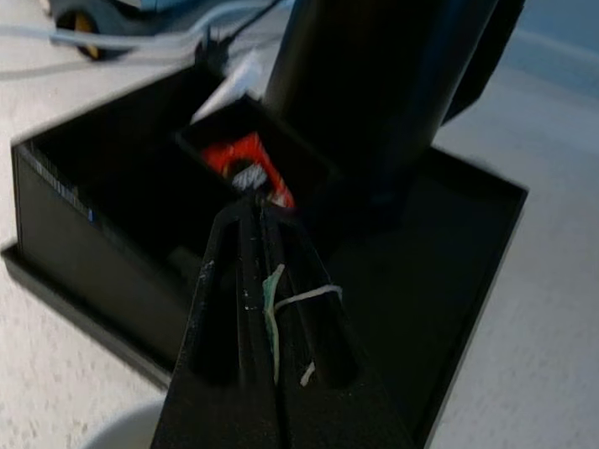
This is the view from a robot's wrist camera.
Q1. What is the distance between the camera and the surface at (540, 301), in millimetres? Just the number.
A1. 425

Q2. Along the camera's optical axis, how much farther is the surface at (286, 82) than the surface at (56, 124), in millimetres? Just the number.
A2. 113

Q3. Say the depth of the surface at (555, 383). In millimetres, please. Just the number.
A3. 365

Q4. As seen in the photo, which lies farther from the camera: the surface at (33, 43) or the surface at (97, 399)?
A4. surface at (33, 43)

